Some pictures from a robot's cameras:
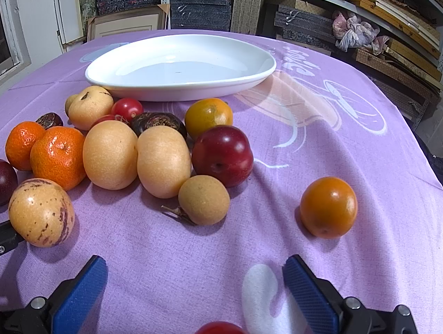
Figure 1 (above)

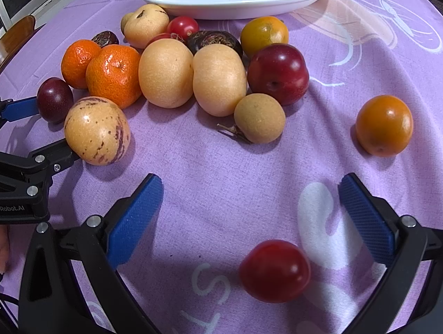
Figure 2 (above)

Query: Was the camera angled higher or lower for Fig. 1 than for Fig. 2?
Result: Higher.
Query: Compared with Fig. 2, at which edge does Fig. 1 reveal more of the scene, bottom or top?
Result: Top.
